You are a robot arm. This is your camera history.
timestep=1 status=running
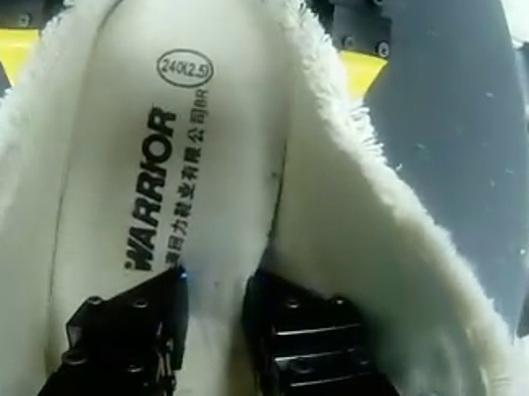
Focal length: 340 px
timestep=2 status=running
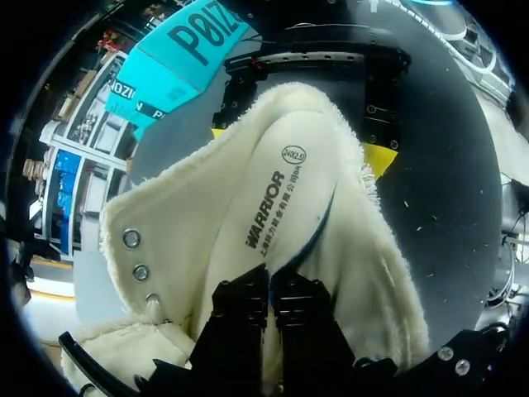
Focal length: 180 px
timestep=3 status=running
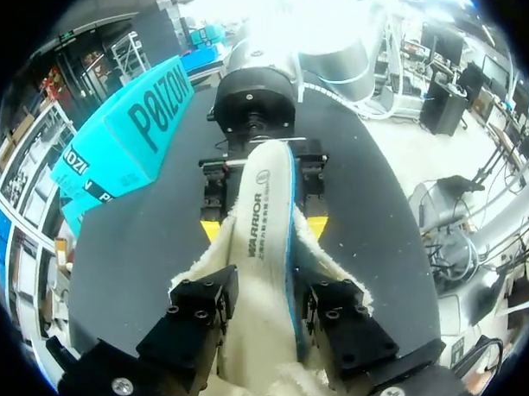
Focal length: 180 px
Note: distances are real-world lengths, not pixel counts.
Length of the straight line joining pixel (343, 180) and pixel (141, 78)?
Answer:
~65.0 cm
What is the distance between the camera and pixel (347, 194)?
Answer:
~20.9 cm
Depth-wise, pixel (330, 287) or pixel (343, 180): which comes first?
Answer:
pixel (330, 287)
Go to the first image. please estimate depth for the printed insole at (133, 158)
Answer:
~9.4 cm
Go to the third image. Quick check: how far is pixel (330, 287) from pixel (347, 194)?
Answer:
~15.5 cm
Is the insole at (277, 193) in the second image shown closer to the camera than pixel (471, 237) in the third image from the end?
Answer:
yep
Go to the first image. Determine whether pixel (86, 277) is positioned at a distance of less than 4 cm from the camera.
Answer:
nope
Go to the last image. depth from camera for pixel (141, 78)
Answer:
~39.8 cm
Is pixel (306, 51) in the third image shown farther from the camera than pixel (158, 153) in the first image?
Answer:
yep
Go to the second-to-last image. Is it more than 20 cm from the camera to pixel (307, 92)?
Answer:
nope
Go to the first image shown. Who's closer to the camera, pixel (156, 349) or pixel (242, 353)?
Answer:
pixel (156, 349)
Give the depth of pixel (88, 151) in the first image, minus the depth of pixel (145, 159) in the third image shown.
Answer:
-17.0 cm
